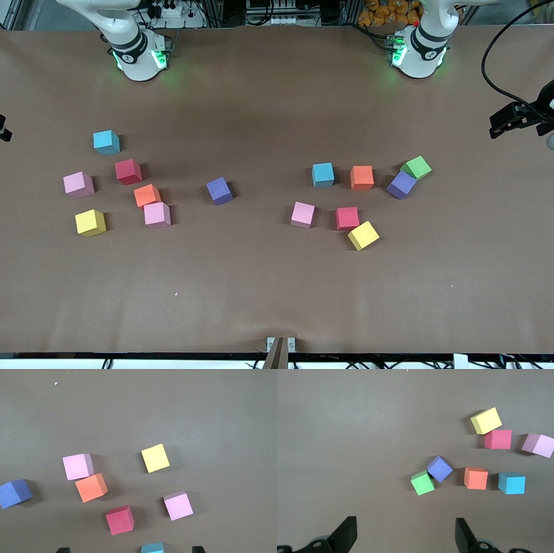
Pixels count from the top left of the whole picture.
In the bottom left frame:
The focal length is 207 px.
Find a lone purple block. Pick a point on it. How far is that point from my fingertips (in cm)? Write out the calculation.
Where the fingertips would meet: pixel (132, 549), depth ≈ 16.4 cm
Lone purple block: pixel (11, 493), depth ≈ 55.5 cm
Forward = object depth - fingertip depth = 55.5 - 16.4 = 39.1 cm
Right of the fingertips ≈ -35.2 cm
Down from the fingertips ≈ -0.8 cm
Straight-line distance = sqrt(forward^2 + right^2 + down^2) = sqrt(39.1^2 + (-35.2)^2 + (-0.8)^2) = 52.6 cm
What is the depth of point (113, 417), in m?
0.593
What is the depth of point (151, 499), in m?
0.608
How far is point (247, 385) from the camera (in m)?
0.571
